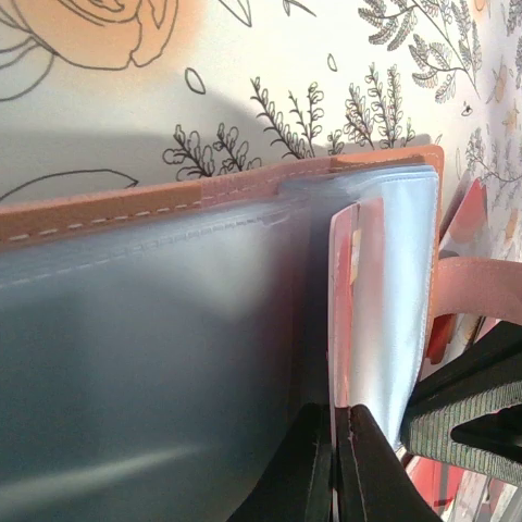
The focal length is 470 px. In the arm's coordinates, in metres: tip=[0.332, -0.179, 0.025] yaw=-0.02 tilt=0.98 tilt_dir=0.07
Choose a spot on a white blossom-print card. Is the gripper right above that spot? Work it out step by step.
White blossom-print card: pixel (41, 98)
Going straight down, the gripper lands at: (279, 404)
Offset right in the image ≈ -0.034 m
Offset up in the image ≈ 0.065 m
Image right, in the arm's axes = (cos(yaw), sin(yaw)) = (cos(-0.02), sin(-0.02)) = (1.000, -0.020)
Image up, in the arm's axes = (-sin(yaw), cos(yaw)) = (0.020, 1.000)
Move = offset right × image right + offset up × image up = -0.034 × (1.000, -0.020) + 0.065 × (0.020, 1.000) = (-0.033, 0.066) m
New position = tip + move = (0.332, -0.179) + (-0.033, 0.066) = (0.299, -0.113) m
Length of the move = √((-0.033)² + 0.066²) = 0.074 m
Lined up (within 0.02 m)? 0.074 ≥ 0.02, so no
